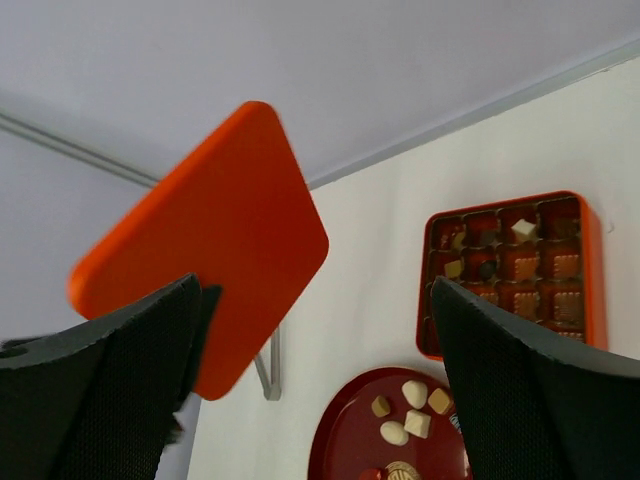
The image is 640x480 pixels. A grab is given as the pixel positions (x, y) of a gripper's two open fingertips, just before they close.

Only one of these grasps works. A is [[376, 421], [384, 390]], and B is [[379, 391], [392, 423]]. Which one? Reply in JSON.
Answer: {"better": "A", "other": "blocked"}

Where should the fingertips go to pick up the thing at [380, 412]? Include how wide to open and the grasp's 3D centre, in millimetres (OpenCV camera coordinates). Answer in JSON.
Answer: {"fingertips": [[368, 416], [401, 397]], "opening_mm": 61, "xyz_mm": [86, 227, 530]}

